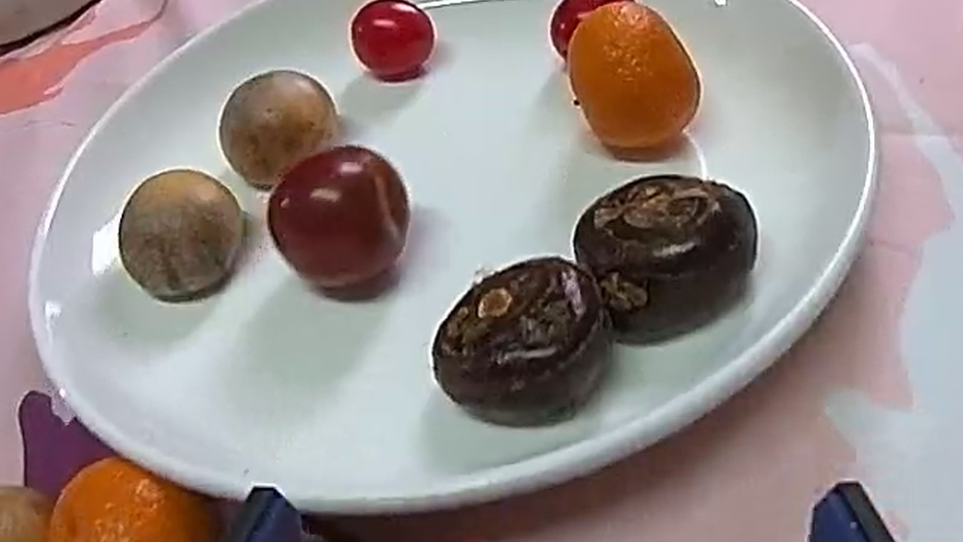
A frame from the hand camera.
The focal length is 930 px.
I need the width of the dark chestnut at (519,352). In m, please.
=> The dark chestnut at (519,352): about 0.042 m.
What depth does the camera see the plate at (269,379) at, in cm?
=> Approximately 24.6 cm.
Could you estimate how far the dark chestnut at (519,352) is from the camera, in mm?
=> Roughly 209 mm from the viewpoint.
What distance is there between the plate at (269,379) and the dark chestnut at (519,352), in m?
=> 0.081 m
